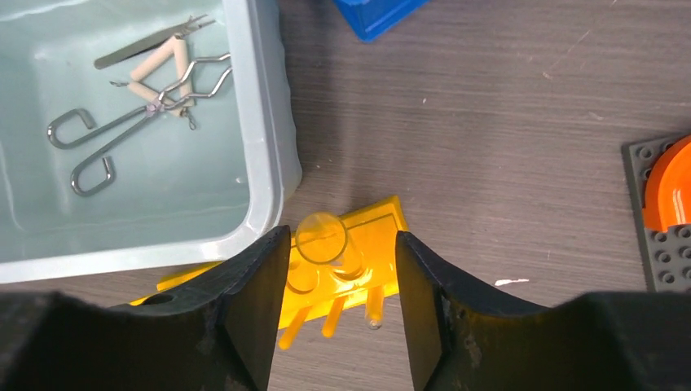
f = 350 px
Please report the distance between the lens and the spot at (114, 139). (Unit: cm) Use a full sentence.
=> The spot at (114, 139) is at a depth of 31.7 cm.
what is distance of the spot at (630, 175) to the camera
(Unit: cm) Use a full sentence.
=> The distance from the camera to the spot at (630, 175) is 26.6 cm.
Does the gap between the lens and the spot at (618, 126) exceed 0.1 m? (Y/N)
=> Y
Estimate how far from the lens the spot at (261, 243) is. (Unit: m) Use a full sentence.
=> The range from the camera to the spot at (261, 243) is 0.121 m.
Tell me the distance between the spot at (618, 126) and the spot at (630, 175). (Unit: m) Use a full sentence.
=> A straight line from the spot at (618, 126) to the spot at (630, 175) would be 0.039 m long.
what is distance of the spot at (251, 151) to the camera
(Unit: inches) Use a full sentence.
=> From the viewpoint of this photo, the spot at (251, 151) is 6.3 in away.
